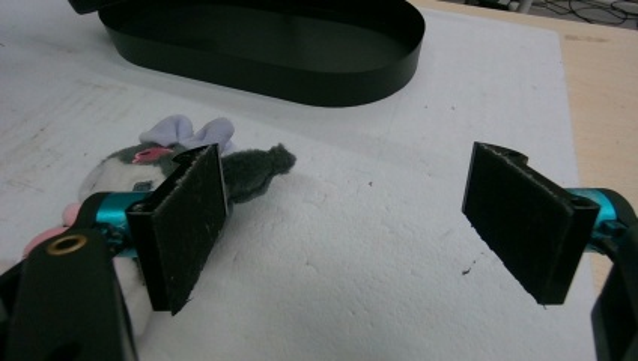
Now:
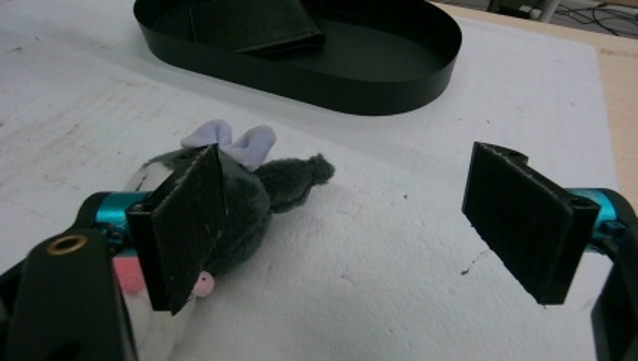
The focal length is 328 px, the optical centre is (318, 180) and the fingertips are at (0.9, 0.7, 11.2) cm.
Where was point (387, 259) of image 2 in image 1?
[351, 244]
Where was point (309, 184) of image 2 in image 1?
[269, 173]
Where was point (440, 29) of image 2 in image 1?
[405, 19]
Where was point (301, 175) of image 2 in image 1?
[261, 165]
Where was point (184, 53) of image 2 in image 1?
[150, 53]
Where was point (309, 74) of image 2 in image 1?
[275, 69]
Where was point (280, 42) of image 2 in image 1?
[247, 39]
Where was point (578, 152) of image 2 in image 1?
[540, 133]
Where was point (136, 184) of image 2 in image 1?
[91, 182]
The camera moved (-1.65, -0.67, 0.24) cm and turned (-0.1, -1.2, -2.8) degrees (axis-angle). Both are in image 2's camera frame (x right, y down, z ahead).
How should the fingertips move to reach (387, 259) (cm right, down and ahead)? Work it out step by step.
In image 1: (351, 244)
Lens distortion: small
Corrected for the turn = (351, 244) rotated by (0.1, 1.2, 2.8) degrees = (355, 245)
Shift in x = 355 − 387 = -32 px
Pixels from centre = 355 − 318 = 37 px
Depth = (focal length × move right − pixels from centre × move ahead) ÷ shift = (328 × (-1.65) − 37 × 0.24) ÷ (-32) = (-541.2 − 8.88) ÷ (-32) = -550.08 ÷ (-32) = 17.2 cm
Right of the camera = (x − centre x) × depth ÷ focal length = (387 − 318) × 17.2 ÷ 328 = 3.6 cm
Down from the camera = (y − centre y) × depth ÷ focal length = (259 − 180) × 17.2 ÷ 328 = 4.1 cm
From the fingertips = (right, down, depth) − fingertips = (3.6, 4.1, 17.2) − (0.9, 0.7, 11.2) = (2.7, 3.4, 6.0) cm
If I closed now, would that point be between the fingertips? no
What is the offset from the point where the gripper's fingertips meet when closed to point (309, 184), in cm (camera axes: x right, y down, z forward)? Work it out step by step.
In image 1: (269, 173)
Lens distortion: small
Corrected for the turn = (269, 173) rotated by (0.1, 1.2, 2.8) degrees = (276, 170)
Shift in x = 276 − 309 = -33 px
Pixels from centre = 276 − 318 = -42 px
Depth = (focal length × move right − pixels from centre × move ahead) ÷ shift = (328 × (-1.65) − (-42) × 0.24) ÷ (-33) = (-541.2 − (-10.08)) ÷ (-33) = -531.12 ÷ (-33) = 16.1 cm
Right of the camera = (x − centre x) × depth ÷ focal length = (309 − 318) × 16.1 ÷ 328 = -0.4 cm
Down from the camera = (y − centre y) × depth ÷ focal length = (184 − 180) × 16.1 ÷ 328 = 0.2 cm
From the fingertips = (right, down, depth) − fingertips = (-0.4, 0.2, 16.1) − (0.9, 0.7, 11.2) = (-1.3, -0.5, 4.9) cm
If I closed now, would that point be between the fingertips? no
